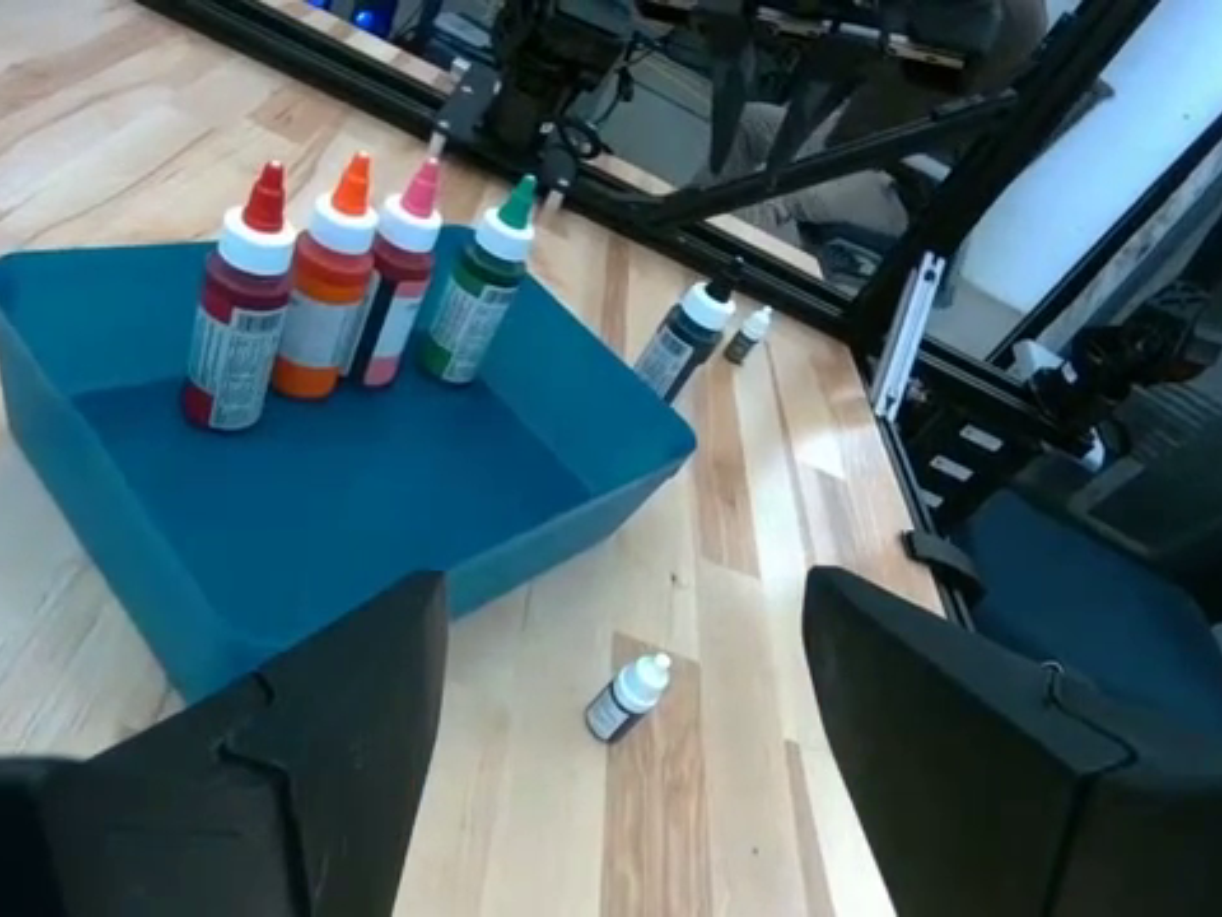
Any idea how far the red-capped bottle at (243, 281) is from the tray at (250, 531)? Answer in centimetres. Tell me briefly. Between the red-capped bottle at (243, 281) and the tray at (250, 531), the distance is 10.0 centimetres.
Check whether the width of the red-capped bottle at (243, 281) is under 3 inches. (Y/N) Y.
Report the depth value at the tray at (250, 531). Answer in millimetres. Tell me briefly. The camera sees the tray at (250, 531) at a depth of 338 millimetres.
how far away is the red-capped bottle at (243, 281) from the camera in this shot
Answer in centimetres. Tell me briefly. From the viewpoint of this photo, the red-capped bottle at (243, 281) is 31.7 centimetres away.
